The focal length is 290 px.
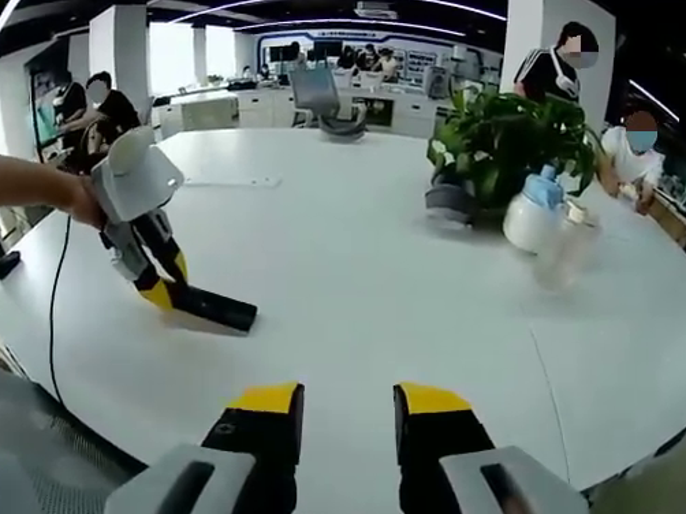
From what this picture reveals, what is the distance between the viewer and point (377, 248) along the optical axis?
17.96 inches

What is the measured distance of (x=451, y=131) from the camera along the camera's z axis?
538mm

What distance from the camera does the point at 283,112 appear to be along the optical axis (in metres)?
2.528

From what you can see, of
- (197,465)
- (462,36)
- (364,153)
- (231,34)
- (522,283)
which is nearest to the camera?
(197,465)

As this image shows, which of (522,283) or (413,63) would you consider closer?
(522,283)

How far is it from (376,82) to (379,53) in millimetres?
2321

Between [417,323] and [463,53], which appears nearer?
[417,323]

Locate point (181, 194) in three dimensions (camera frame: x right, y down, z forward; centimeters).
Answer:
(-38.7, -14.7, 60.0)

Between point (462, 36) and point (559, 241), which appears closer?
point (559, 241)

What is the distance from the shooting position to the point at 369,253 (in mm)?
443

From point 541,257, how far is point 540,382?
0.221 meters

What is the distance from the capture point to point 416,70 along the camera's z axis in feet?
15.439

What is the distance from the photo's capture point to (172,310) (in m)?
0.330

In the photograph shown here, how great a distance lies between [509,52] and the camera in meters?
2.237

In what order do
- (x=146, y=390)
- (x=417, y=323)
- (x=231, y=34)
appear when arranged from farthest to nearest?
1. (x=231, y=34)
2. (x=417, y=323)
3. (x=146, y=390)

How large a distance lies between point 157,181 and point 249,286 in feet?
0.660

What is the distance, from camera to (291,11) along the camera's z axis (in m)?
4.415

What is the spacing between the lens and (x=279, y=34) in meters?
4.907

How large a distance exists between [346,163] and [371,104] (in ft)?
7.102

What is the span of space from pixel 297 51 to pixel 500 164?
565.1 centimetres

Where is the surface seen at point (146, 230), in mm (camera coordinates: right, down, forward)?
(-223, -30, 272)

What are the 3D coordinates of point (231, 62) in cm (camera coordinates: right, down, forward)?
(-256.2, -441.7, 510.5)

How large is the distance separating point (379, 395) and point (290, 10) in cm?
678.6
